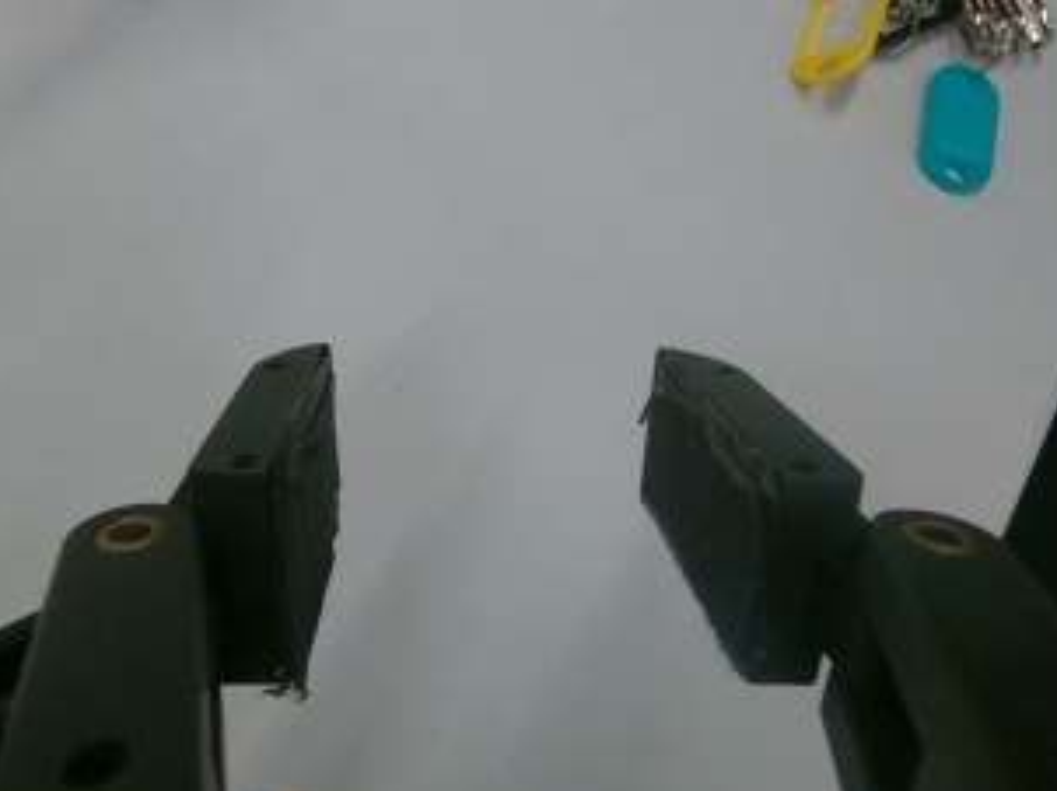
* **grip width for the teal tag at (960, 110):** 0.02 m
